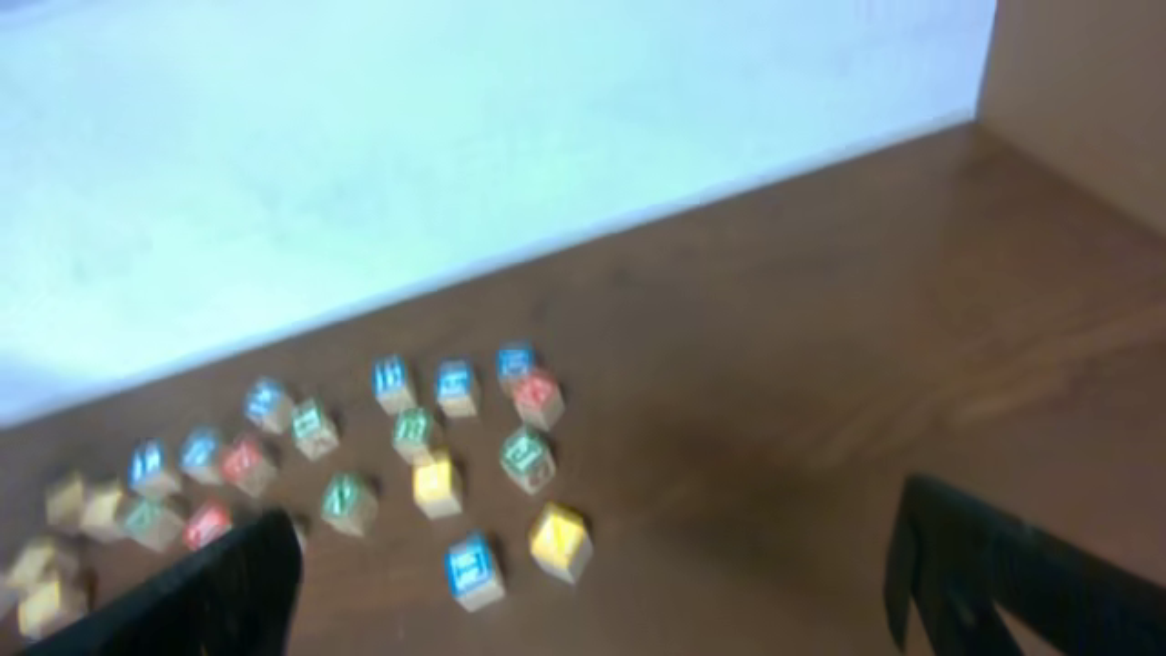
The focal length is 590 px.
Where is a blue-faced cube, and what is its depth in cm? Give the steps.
Pixel: (470, 567)
Endpoints: (458, 543), (486, 604)
Span in pixels = √((486 − 458)² + (604 − 543)²) = 67 px
Real span ≈ 4.6 cm
Distance from the camera = focal length × real span ÷ span in pixels = 590 × 4.6 ÷ 67 = 40.5 cm
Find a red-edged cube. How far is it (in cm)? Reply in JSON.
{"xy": [212, 511], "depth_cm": 48.7}
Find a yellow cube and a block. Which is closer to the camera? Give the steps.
Yellow cube: at (434, 472), depth ≈ 46.7 cm
Block: at (560, 540), depth ≈ 40.7 cm
Compare the depths: 40.7 < 46.7
Closer to the camera: block
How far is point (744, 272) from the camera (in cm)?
59.6
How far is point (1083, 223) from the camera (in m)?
0.549
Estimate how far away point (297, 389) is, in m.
0.613
